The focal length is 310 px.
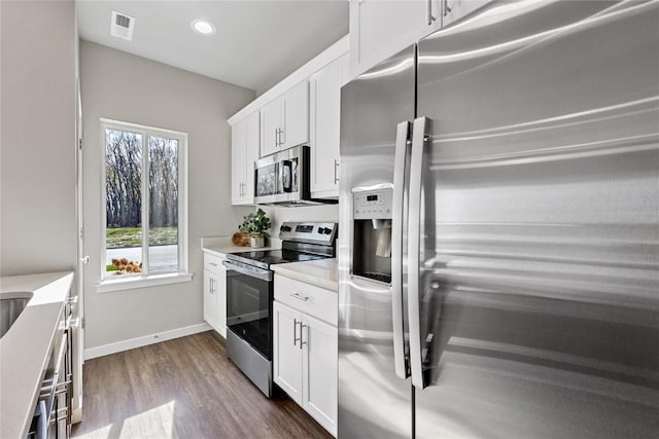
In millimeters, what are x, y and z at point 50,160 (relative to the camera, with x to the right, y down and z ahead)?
(-1562, -329, 1720)

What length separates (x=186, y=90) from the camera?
325 cm

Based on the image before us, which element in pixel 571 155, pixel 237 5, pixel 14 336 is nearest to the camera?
pixel 571 155

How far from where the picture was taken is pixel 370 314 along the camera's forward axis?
120 cm

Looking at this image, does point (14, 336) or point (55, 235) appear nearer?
point (14, 336)

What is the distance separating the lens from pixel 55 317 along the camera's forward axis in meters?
1.02

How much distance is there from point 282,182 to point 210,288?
149 cm

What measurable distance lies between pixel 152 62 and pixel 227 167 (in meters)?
1.22

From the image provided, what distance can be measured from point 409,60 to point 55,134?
1931 mm

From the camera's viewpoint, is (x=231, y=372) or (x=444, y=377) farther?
(x=231, y=372)

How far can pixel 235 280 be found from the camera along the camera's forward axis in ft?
8.34

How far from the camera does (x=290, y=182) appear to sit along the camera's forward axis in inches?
95.4

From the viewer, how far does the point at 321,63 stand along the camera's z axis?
2.09 meters

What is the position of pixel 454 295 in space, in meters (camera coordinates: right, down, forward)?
(0.36, 0.22, 0.88)

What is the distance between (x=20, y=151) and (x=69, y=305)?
89 cm

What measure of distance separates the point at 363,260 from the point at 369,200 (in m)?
0.25

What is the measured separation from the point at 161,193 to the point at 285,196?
160 cm

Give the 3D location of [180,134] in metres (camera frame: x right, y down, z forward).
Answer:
(-1.58, -0.91, 3.26)

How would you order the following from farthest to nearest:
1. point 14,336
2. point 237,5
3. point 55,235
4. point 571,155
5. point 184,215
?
point 184,215 → point 237,5 → point 55,235 → point 14,336 → point 571,155

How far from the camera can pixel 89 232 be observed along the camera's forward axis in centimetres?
272

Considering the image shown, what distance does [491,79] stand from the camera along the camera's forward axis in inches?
32.4

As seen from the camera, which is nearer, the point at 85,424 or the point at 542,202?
the point at 542,202

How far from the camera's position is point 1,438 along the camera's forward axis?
460 mm
